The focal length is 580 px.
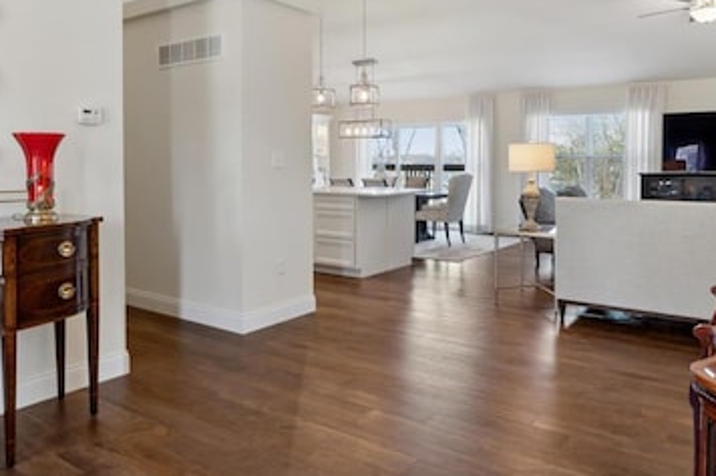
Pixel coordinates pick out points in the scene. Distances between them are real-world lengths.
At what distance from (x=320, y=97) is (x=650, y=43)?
427 cm

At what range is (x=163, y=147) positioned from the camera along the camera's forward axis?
4.29m

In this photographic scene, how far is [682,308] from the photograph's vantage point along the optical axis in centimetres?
381

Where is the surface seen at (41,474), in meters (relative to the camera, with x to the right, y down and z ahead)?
(-1.19, 0.88, 2.27)

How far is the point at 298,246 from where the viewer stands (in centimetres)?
443

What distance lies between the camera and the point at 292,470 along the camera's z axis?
7.57 ft

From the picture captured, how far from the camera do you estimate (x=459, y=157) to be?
35.1ft

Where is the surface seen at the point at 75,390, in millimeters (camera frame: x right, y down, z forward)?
(-1451, 768, 3061)

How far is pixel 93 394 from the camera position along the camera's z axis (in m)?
2.74

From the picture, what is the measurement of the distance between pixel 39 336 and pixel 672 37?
291 inches

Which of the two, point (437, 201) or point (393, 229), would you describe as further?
point (437, 201)

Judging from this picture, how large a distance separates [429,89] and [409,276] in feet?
17.3

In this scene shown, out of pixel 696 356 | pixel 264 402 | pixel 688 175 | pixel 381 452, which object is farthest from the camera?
pixel 688 175

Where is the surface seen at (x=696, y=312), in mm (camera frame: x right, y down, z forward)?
(2150, 452, 3765)

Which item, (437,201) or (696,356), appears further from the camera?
(437,201)

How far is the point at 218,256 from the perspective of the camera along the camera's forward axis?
4097 millimetres

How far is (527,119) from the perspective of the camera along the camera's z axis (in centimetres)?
961

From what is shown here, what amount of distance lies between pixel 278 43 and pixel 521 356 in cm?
267

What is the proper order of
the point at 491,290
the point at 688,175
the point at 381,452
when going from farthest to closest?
1. the point at 688,175
2. the point at 491,290
3. the point at 381,452

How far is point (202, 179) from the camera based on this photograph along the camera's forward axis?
4.10 metres

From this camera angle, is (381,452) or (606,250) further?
(606,250)

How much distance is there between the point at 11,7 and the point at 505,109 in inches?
334

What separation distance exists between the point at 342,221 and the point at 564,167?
5.26m
